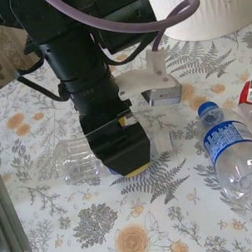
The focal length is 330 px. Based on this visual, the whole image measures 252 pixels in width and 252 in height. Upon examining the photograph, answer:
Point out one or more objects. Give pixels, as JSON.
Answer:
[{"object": "clear bottle", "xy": [72, 160]}]

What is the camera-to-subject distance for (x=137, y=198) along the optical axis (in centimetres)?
43.4

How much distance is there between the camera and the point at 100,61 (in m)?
0.345

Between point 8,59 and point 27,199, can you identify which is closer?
point 27,199

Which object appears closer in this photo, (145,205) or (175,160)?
(145,205)

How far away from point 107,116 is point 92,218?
152 mm

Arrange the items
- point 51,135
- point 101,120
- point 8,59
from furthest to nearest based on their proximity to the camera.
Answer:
point 8,59, point 51,135, point 101,120

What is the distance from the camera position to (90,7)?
0.983ft

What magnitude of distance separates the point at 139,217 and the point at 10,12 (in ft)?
0.924

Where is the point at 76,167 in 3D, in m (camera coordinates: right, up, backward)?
(-0.078, -0.064, -0.503)

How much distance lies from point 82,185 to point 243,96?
10.07 inches

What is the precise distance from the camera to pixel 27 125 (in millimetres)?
613

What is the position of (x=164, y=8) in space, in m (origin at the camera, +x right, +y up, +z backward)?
(0.068, 0.209, -0.575)

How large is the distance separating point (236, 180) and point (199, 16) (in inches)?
12.80

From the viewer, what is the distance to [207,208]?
395 millimetres

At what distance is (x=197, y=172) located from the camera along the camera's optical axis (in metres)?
0.430

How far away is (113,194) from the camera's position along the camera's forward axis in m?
0.451

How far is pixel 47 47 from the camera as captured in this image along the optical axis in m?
0.313
